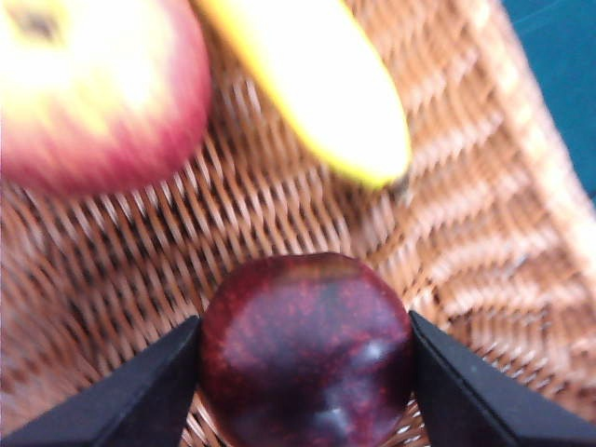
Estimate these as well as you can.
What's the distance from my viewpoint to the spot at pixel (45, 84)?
About 95 millimetres.

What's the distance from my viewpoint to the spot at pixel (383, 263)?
About 175 millimetres.

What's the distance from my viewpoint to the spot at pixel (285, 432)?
About 97 millimetres.

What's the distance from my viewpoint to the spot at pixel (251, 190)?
About 169 millimetres.

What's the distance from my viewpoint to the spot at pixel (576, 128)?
About 199 millimetres.

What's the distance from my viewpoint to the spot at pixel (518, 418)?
About 72 millimetres.

